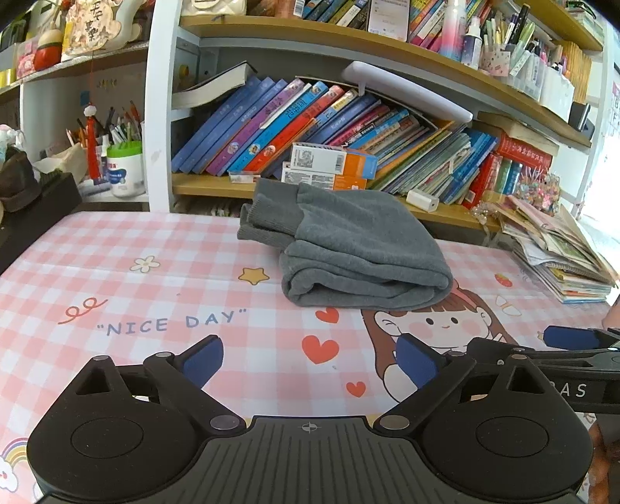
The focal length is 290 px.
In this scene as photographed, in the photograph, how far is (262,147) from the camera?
0.475 m

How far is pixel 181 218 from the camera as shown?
0.424 metres

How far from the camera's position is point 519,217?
468 millimetres

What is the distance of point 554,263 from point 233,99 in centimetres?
64.8

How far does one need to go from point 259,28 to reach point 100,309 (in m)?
0.442

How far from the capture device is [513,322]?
320 millimetres

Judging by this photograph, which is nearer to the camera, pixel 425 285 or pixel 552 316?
pixel 425 285

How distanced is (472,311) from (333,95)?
1.334 ft

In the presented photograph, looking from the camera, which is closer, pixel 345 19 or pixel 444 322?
pixel 444 322

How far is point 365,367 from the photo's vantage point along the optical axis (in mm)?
241

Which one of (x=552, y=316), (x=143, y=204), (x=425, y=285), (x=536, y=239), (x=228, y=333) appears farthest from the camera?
(x=143, y=204)

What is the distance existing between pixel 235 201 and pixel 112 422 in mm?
515

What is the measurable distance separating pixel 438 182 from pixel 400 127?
0.469ft

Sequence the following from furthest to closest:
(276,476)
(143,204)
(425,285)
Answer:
(143,204)
(425,285)
(276,476)

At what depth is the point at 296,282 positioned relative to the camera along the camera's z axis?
0.273 m

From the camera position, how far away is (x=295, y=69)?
539 millimetres

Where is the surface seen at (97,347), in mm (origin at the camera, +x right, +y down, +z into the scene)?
(-194, 72, 203)

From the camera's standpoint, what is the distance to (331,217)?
0.330 metres

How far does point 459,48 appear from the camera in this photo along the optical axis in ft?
1.143

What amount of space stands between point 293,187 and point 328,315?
156mm

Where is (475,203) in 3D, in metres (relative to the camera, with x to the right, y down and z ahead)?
(0.367, -0.143, 0.558)

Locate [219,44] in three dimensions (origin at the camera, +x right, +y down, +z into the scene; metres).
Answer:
(-0.167, -0.410, 0.396)

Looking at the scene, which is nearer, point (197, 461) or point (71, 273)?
point (197, 461)
